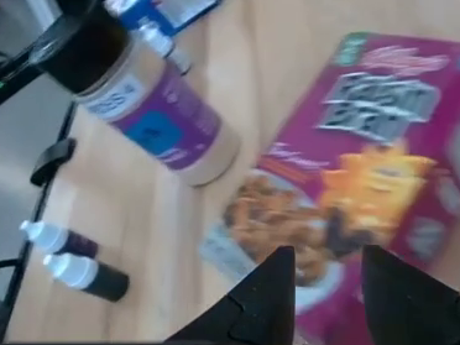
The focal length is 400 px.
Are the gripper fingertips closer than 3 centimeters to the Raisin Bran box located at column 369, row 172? No
